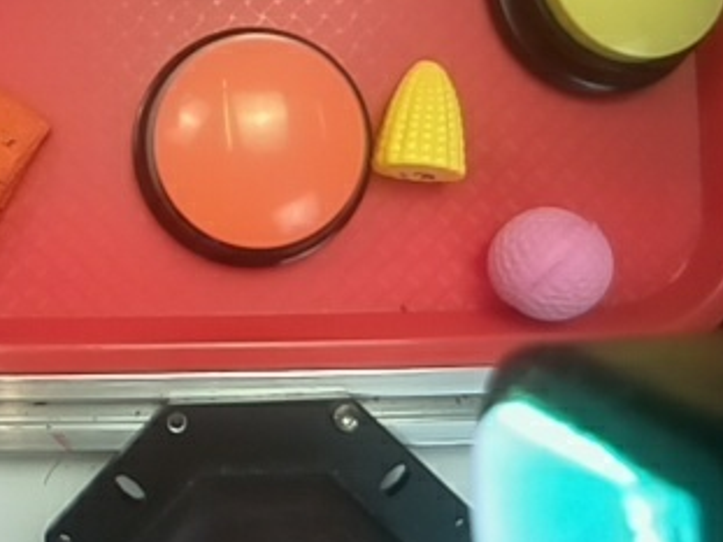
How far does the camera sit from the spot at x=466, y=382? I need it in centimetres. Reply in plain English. 30.6 cm.
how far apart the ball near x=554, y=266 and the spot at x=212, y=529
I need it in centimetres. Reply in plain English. Looks like 14.4 cm.
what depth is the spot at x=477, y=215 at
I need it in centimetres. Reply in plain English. It's about 30.9 cm away.
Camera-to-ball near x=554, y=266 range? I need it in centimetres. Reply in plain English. 28.1 cm, roughly.
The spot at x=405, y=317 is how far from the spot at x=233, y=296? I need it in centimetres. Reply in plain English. About 6.6 cm, straight-line.
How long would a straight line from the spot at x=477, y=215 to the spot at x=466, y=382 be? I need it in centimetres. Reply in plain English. About 6.4 cm apart.
